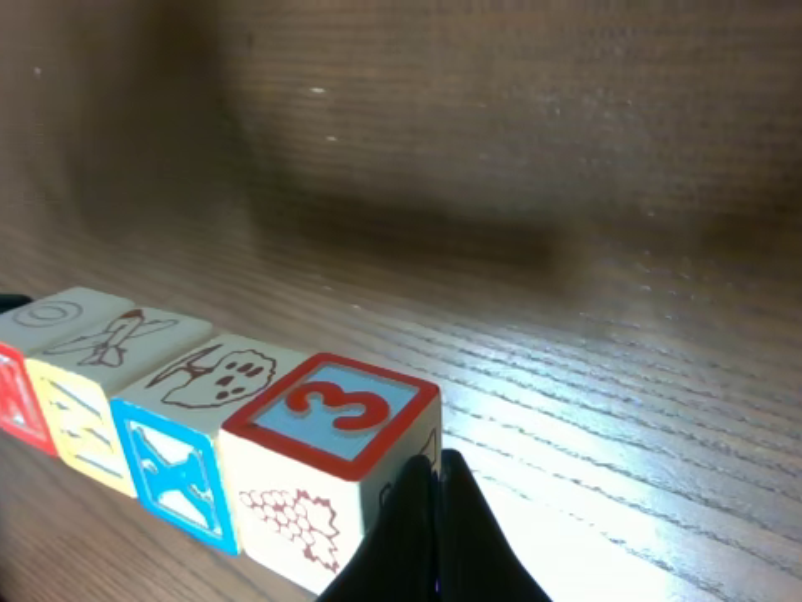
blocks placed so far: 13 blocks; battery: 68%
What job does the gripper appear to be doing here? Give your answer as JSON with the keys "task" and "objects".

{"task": "lining up blocks in a row", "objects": "toy blocks"}

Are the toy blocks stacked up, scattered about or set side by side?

Set side by side

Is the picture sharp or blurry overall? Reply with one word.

Blurry

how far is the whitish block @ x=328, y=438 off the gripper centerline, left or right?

1.6 cm left

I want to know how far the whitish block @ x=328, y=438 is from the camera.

9.4 cm

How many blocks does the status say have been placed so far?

13 blocks

